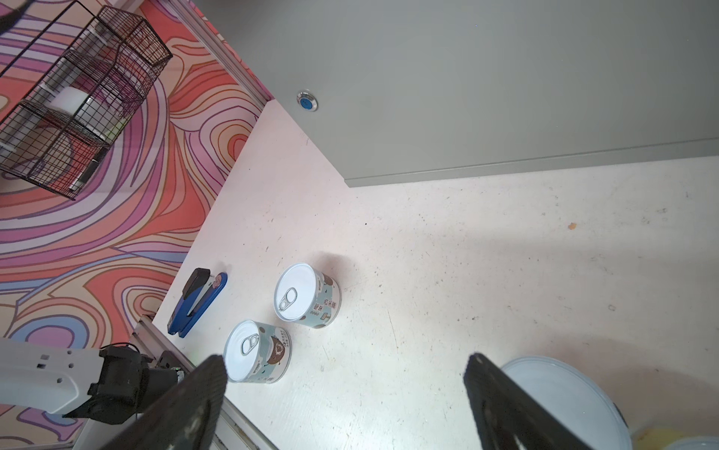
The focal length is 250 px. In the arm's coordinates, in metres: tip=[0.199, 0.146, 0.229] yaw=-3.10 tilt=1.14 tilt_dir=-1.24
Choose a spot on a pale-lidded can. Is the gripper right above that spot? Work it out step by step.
Pale-lidded can: pixel (564, 393)
Going straight down, the gripper lands at: (456, 389)
Offset right in the picture ~ 0.080 m
Offset up in the picture ~ -0.006 m
Picture right, in the arm's axes = (cos(yaw), sin(yaw)) = (cos(-3.10), sin(-3.10)) = (-0.999, -0.042)
Picture up, in the arm's axes = (-sin(yaw), cos(yaw)) = (0.042, -0.999)
Move = offset right * picture right + offset up * picture up = 0.080 * (-0.999, -0.042) + (-0.006) * (0.042, -0.999) = (-0.080, 0.003) m
Goal = tip + move = (0.199, 0.146) + (-0.080, 0.003) = (0.119, 0.149) m
Distance to move = sqrt((-0.080)**2 + 0.003**2) = 0.080 m
Lined up (within 0.02 m)? 0.080 >= 0.02, so no
